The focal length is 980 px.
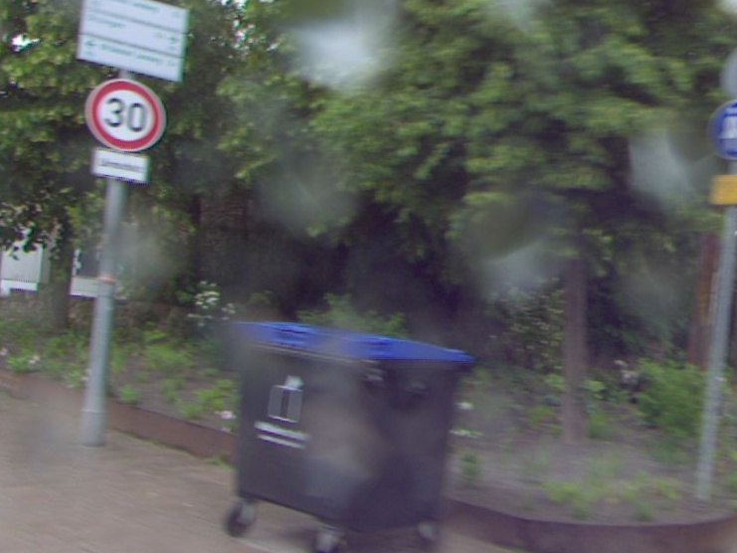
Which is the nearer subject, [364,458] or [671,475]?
[364,458]

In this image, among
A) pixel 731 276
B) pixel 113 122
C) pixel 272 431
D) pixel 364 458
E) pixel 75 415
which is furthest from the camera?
pixel 731 276

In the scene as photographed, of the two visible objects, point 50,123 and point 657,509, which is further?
point 50,123

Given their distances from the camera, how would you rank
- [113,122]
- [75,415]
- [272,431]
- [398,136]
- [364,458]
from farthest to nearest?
[75,415]
[113,122]
[398,136]
[272,431]
[364,458]

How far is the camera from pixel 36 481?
783 centimetres

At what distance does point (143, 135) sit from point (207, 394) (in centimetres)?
279

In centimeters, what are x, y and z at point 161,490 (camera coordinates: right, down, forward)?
(-150, 156, 773)

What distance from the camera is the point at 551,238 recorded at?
6995mm

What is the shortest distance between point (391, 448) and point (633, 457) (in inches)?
143

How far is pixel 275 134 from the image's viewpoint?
12.3 metres

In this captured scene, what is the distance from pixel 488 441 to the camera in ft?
29.0

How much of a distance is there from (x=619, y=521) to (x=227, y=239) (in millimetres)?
14127

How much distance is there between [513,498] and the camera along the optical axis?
6743mm

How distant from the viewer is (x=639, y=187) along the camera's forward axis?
7271 mm

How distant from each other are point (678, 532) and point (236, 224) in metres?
15.0

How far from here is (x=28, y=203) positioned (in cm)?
1619

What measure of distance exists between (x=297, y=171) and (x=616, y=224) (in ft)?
16.9

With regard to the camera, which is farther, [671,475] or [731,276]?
[731,276]

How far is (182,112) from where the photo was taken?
1424 centimetres

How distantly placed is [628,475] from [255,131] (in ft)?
22.0

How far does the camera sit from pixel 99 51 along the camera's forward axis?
9289mm

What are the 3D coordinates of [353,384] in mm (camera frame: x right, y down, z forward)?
(-74, 581, 5600)

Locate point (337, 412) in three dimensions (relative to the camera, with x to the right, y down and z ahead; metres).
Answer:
(-0.16, 0.75, 5.71)
